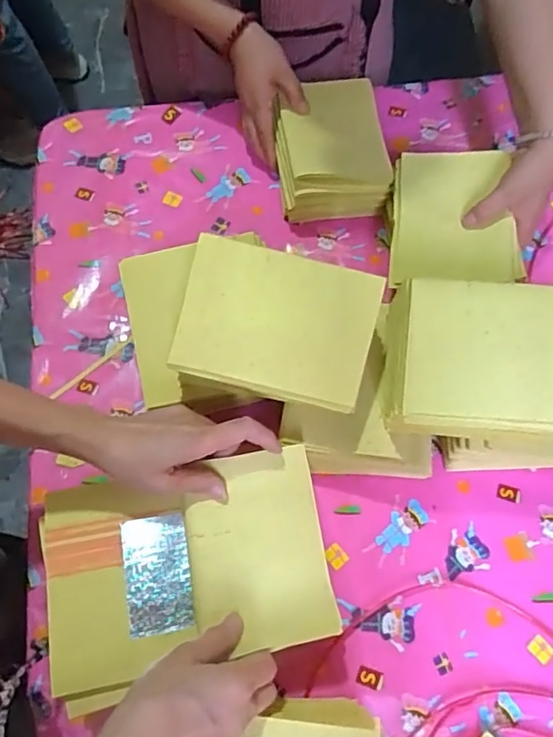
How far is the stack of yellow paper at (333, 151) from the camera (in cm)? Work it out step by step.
Edges: (332, 80), (332, 219)
Physical size ≈ 16.8 cm
Size in the image = 219 − 80 = 139 px
Focal length ≈ 550 px
Depth = focal length × physical size / size in the image = 550 × 16.8 / 139 = 66.5 cm
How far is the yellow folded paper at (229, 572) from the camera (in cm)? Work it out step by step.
Edges: (46, 601), (323, 545)
Physical size ≈ 23.8 cm
Size in the image = √((323 − 46)² + (601 − 545)²) = 283 px
Depth = focal length × physical size / size in the image = 550 × 23.8 / 283 = 46.3 cm
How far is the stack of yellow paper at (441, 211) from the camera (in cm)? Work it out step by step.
Edges: (456, 153), (457, 280)
Physical size ≈ 13.9 cm
Size in the image = √((457 − 456)² + (280 − 153)²) = 127 px
Depth = focal length × physical size / size in the image = 550 × 13.9 / 127 = 60.2 cm
